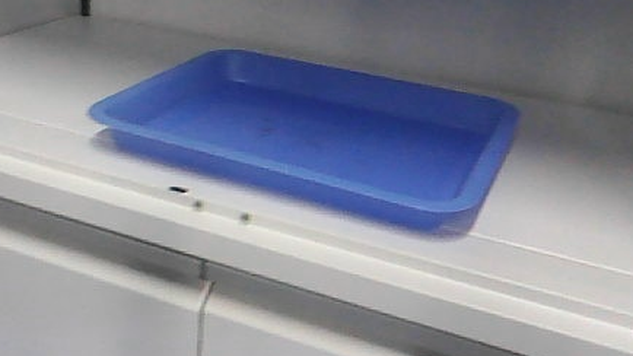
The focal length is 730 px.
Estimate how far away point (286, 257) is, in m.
0.48
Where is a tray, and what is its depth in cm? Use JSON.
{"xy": [404, 153], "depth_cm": 61.6}
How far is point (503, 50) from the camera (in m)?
0.79
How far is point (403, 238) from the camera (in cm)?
49.6
